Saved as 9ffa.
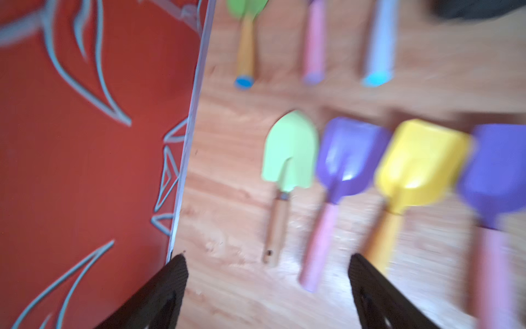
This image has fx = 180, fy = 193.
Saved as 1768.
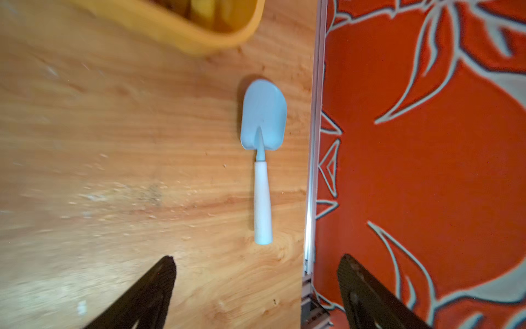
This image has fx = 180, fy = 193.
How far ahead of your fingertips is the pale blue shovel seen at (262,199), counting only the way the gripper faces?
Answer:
137 millimeters.
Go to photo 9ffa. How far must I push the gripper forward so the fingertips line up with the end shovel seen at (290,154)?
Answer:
176 millimeters.
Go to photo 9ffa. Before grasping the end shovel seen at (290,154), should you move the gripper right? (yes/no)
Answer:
Yes.
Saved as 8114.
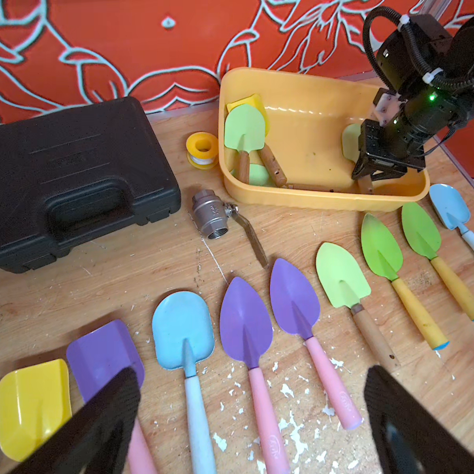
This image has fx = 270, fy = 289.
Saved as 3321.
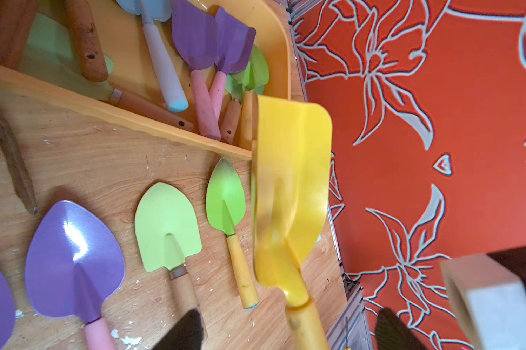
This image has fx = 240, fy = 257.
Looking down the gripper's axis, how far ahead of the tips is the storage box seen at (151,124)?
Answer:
172 millimeters.
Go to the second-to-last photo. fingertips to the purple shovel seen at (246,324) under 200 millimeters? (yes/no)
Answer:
No.
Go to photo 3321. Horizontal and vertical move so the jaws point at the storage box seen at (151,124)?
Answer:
134 millimeters left, then 35 millimeters up.
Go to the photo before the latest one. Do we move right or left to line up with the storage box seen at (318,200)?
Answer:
Right.
